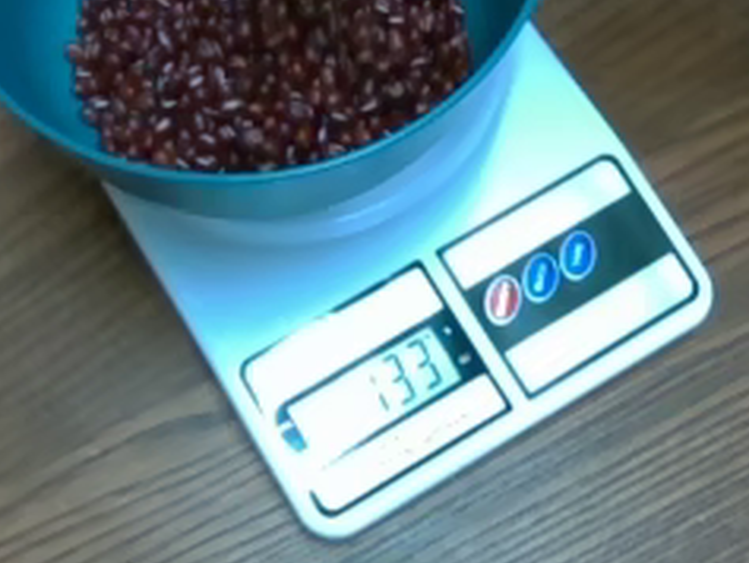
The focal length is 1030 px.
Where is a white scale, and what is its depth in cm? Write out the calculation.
Position in the image: (409, 317)
Edge pixels: (216, 372), (614, 139)
Size in pixels = sqrt((614 - 216)**2 + (372 - 139)**2) = 461 px
True size ~ 15.1 cm
Depth = focal length * true size / size in pixels = 1030 * 15.1 / 461 = 33.7 cm
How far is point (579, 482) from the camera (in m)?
0.329
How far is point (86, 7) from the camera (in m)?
0.327
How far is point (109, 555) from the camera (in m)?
0.328
